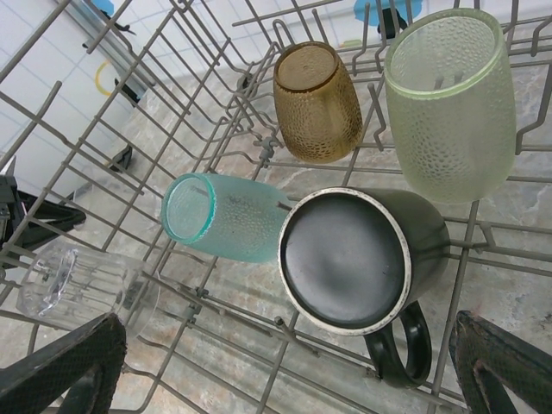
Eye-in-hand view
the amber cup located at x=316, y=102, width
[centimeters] 6.4 cm.
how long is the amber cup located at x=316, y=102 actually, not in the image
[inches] 3.8 in.
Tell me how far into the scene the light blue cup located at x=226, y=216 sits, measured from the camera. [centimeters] 24.8 cm.
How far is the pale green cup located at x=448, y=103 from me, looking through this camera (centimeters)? 16.9 cm.
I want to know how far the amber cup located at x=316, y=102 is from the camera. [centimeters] 24.4 cm.
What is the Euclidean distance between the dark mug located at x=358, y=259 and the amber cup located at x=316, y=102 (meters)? 0.123 m.
